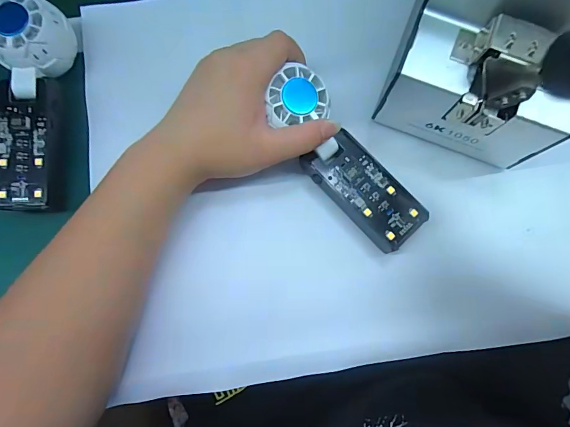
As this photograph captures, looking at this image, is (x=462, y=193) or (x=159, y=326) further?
(x=462, y=193)

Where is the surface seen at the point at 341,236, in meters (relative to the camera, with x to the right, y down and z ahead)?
(0.050, 0.020, 0.325)

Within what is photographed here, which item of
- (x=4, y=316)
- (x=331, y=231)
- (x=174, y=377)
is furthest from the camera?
(x=331, y=231)

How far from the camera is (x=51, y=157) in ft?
0.983

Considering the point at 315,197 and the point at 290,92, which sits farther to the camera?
the point at 315,197

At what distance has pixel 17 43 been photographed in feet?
0.961

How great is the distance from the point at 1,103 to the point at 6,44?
4.6 cm

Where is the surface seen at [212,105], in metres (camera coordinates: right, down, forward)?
(-0.055, -0.081, 0.277)

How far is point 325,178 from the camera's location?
29.7cm

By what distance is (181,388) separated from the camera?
0.288m

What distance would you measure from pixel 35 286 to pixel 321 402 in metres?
0.264

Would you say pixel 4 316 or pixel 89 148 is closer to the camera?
pixel 4 316

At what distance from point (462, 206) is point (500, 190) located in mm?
34

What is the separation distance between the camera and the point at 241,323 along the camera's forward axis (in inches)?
12.29

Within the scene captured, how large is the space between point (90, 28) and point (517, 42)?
1.177 feet

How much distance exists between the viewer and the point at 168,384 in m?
0.287

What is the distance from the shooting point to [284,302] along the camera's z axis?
32.2cm

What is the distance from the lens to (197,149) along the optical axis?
0.275m

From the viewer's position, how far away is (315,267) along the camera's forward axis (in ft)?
1.069

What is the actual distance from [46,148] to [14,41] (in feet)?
0.283

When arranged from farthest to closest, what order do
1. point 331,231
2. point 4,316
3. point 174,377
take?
point 331,231 → point 174,377 → point 4,316

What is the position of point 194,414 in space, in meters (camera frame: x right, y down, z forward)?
(-0.113, 0.251, 0.459)

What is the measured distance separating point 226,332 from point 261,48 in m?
0.227
